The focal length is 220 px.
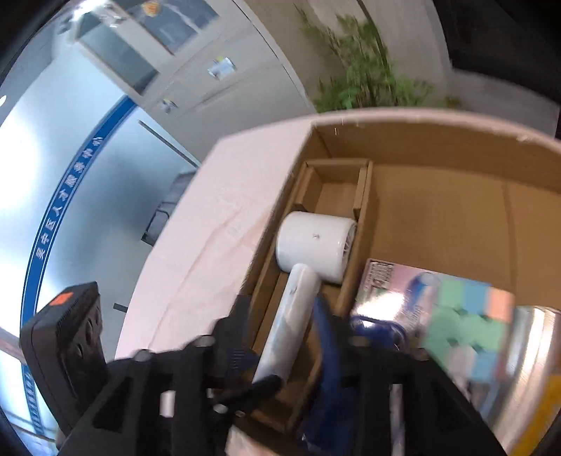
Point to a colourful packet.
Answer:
[438,308]

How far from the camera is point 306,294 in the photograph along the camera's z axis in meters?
0.179

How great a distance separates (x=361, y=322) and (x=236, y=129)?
2.591 feet

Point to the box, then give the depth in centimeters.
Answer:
(438, 154), 17.7 centimeters

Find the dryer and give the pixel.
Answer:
(308, 252)

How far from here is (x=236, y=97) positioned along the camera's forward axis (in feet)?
1.876

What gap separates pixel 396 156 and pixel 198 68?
2.167 ft

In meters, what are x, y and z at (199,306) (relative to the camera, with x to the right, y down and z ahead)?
(-0.126, 0.102, 0.316)

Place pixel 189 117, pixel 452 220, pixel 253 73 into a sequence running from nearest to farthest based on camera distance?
pixel 452 220 → pixel 253 73 → pixel 189 117

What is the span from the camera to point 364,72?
48.6 cm

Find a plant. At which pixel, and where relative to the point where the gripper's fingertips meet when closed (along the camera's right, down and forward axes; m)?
(361, 70), offset (0.258, -0.581, 0.357)

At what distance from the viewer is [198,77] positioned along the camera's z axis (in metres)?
0.525

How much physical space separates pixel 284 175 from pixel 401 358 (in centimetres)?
32.7

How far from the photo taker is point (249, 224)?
1.109ft

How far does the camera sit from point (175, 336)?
316 millimetres

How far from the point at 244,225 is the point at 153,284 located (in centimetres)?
27.1

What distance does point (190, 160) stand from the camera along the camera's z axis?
115.0cm

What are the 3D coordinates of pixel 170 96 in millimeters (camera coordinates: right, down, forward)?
(-453, -603, 660)

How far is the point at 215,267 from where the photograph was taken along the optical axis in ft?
1.106

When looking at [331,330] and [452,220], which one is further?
[452,220]

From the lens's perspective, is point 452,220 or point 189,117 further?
point 189,117
